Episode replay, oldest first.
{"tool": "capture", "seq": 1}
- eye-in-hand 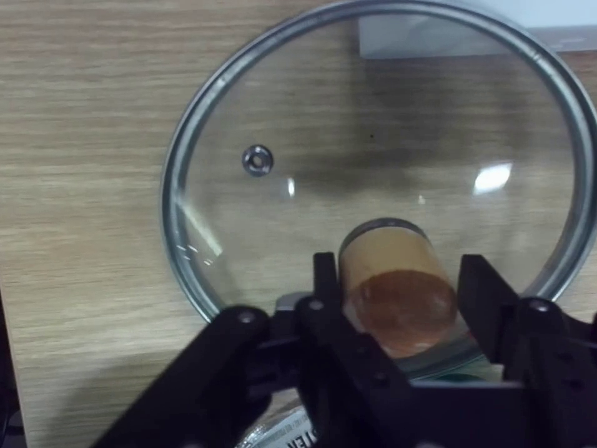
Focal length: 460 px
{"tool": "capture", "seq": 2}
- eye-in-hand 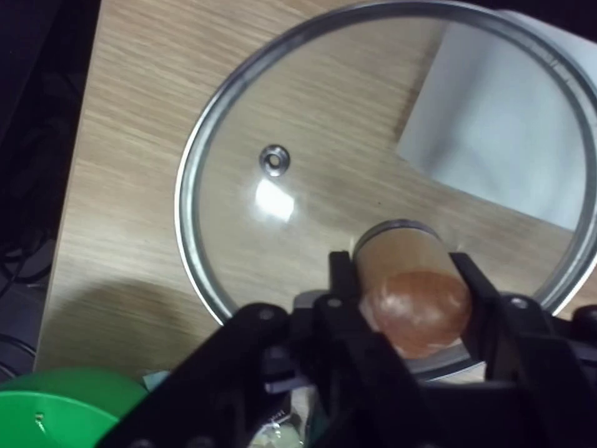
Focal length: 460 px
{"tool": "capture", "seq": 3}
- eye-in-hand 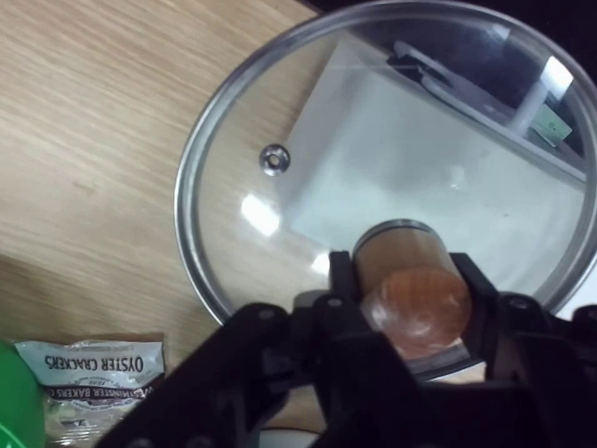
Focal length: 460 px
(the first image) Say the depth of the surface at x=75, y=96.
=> The camera is separated from the surface at x=75, y=96 by 213mm.
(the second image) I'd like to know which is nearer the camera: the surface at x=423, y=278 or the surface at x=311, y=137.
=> Of the surface at x=311, y=137 and the surface at x=423, y=278, the one nearer the lens is the surface at x=423, y=278.
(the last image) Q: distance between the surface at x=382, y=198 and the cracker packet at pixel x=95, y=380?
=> The straight-line distance between the surface at x=382, y=198 and the cracker packet at pixel x=95, y=380 is 247mm.
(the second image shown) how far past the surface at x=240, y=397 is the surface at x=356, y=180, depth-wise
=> With the surface at x=240, y=397 set to zero depth, the surface at x=356, y=180 sits at 177mm.
